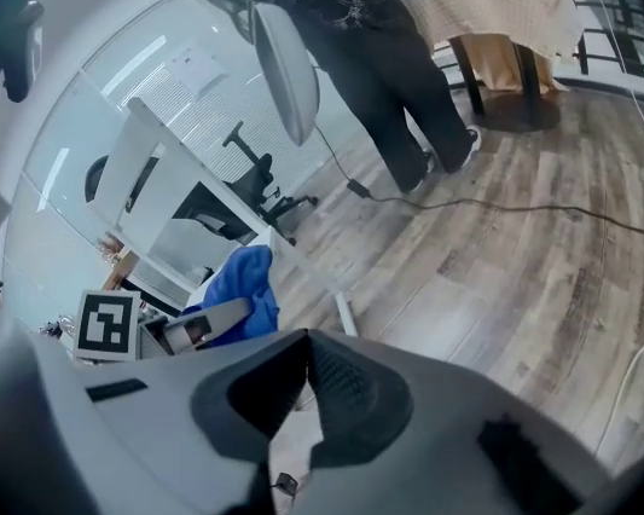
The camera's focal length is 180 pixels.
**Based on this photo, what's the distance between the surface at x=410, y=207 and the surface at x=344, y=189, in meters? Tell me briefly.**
Around 0.540m, point to point.

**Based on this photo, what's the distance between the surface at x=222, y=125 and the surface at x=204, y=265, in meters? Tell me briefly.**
Around 1.321m, point to point.

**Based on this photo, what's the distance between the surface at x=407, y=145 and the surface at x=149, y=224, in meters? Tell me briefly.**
Around 0.941m, point to point.

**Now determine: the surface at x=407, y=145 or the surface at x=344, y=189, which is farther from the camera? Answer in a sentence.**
The farther one is the surface at x=344, y=189.

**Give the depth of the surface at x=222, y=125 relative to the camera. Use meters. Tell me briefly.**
1.168m or so.

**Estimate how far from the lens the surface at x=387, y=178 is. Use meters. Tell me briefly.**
Roughly 0.967m.

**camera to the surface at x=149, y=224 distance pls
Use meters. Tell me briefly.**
Roughly 0.348m.

